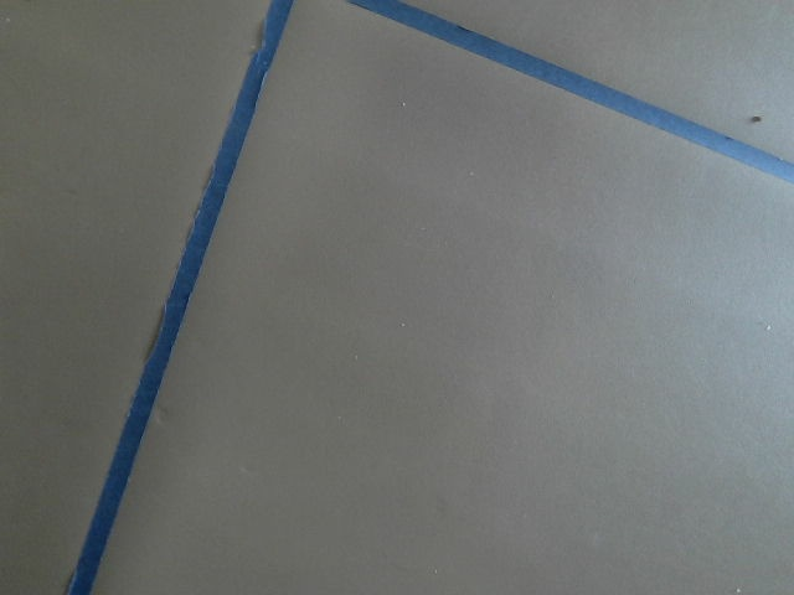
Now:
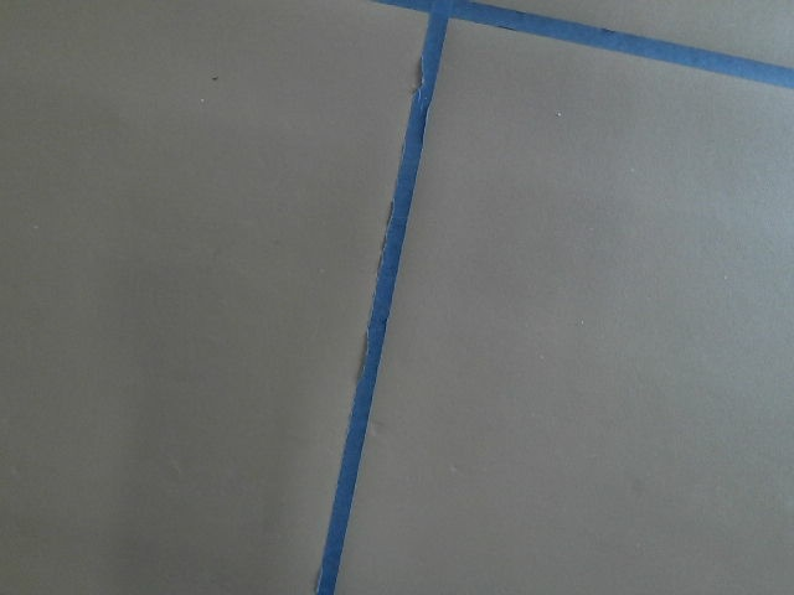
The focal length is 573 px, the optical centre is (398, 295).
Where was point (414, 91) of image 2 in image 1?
[253, 52]
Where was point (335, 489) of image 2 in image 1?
[104, 480]
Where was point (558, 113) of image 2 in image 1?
[403, 103]
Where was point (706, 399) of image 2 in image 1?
[521, 421]
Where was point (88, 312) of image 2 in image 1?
out of view
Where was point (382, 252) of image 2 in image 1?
[194, 219]
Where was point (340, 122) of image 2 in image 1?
[165, 71]
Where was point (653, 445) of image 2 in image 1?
[462, 464]
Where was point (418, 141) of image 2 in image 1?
[250, 107]
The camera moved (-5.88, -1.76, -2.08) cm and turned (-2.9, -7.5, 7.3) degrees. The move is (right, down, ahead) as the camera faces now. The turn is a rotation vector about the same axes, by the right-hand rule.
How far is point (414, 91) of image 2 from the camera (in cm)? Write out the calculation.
Same point in image 1: (253, 52)
Lens distortion: small
With the camera's turn undone = (253, 52) rotated by (2.9, 7.5, -7.3) degrees = (297, 40)
Disparity in x = 297 - 414 = -117 px
Pixels from centre = 297 - 398 = -101 px
Depth = (focal length * move right - pixels from centre * move ahead) / disparity = (573 * (-5.88) - (-101) * (-2.08)) / (-117) = (-3369.24 - 210.08) / (-117) = -3579.32 / (-117) = 30.6 cm
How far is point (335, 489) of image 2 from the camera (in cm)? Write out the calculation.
Same point in image 1: (104, 480)
Lens distortion: small
With the camera's turn undone = (104, 480) rotated by (2.9, 7.5, -7.3) degrees = (219, 468)
Disparity in x = 219 - 335 = -116 px
Pixels from centre = 219 - 398 = -179 px
Depth = (focal length * move right - pixels from centre * move ahead) / disparity = (573 * (-5.88) - (-179) * (-2.08)) / (-116) = (-3369.24 - 372.32) / (-116) = -3741.56 / (-116) = 32.3 cm
